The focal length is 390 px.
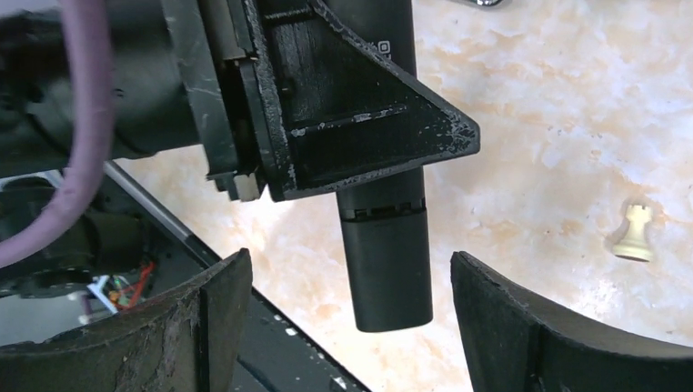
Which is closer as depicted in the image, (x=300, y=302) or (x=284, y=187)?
(x=284, y=187)

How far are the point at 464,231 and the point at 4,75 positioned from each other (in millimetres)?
286

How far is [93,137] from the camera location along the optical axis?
0.306 feet

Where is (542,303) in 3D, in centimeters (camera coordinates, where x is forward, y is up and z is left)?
(9.3, -2.6, -4.8)

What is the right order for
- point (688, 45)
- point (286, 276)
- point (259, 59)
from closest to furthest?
point (259, 59) → point (688, 45) → point (286, 276)

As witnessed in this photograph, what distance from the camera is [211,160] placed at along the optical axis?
0.424ft

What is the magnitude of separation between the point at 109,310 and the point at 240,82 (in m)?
0.409

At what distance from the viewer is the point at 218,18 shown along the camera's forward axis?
12.2cm

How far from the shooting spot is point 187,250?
1.311 feet

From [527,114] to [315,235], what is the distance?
0.205 m

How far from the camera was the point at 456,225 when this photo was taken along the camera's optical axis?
319 mm

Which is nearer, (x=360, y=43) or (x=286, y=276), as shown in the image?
(x=360, y=43)

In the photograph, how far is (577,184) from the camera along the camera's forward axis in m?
0.290

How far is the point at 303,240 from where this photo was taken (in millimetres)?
364

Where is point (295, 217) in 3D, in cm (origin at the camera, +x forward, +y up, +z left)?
(36.8, -2.0, 4.7)

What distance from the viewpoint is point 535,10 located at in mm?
305

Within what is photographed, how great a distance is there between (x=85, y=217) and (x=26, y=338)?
0.793 ft

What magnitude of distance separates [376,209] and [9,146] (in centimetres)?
13.4

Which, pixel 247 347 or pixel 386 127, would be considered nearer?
pixel 386 127

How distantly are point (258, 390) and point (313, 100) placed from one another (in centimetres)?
31.7

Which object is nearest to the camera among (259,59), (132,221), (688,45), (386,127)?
(259,59)

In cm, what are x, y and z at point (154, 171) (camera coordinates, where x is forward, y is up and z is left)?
(42.4, 2.6, 20.4)

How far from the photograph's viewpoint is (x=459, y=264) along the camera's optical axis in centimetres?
13.5
